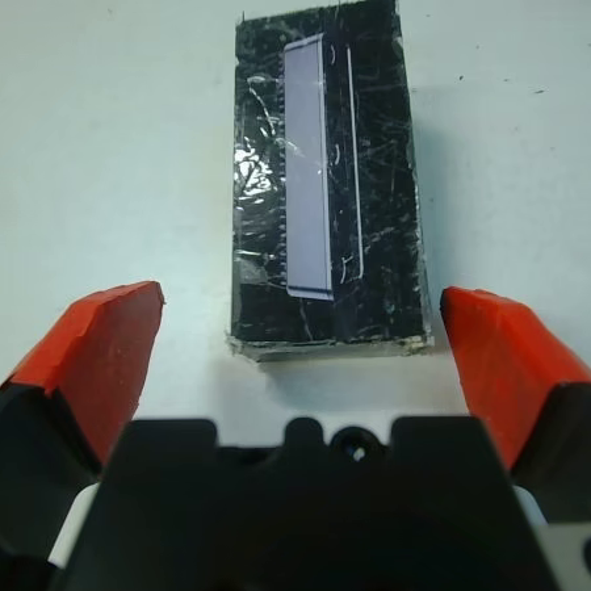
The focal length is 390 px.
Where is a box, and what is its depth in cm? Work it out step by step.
Pixel: (330, 281)
Edge pixels: (233, 183), (414, 175)
Apparent size = √((414 - 233)² + (183 - 175)²) = 181 px
True size ≈ 5.3 cm
Depth = focal length · true size / apparent size = 390 · 5.3 / 181 = 11.4 cm
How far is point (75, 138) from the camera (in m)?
0.196
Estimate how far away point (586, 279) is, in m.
0.126
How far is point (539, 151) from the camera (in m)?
0.146
